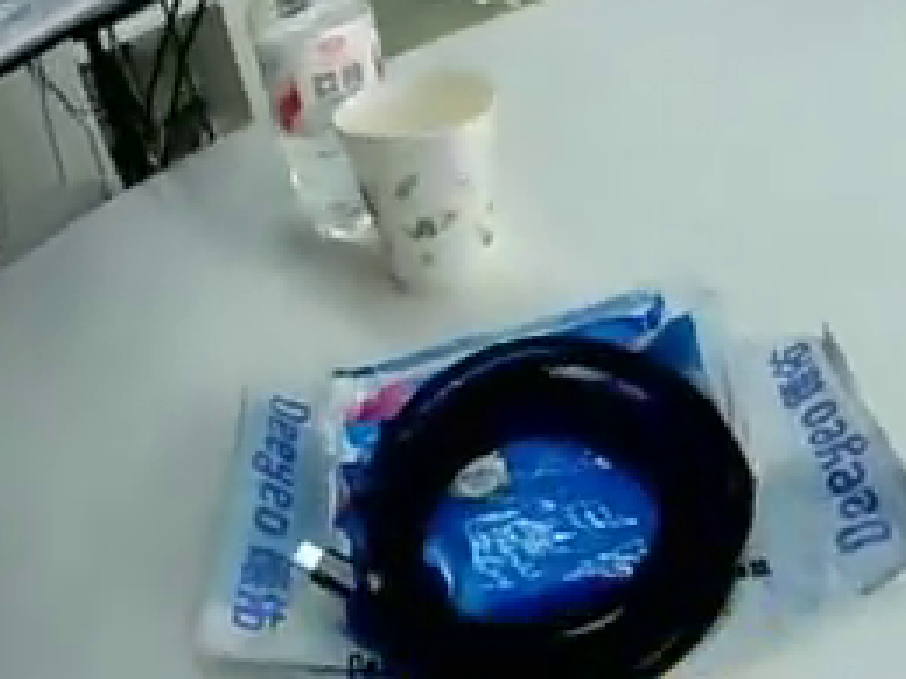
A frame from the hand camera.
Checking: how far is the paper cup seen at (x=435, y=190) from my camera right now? Roughly 28.4 cm from the viewpoint.
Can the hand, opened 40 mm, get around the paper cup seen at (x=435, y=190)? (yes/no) no
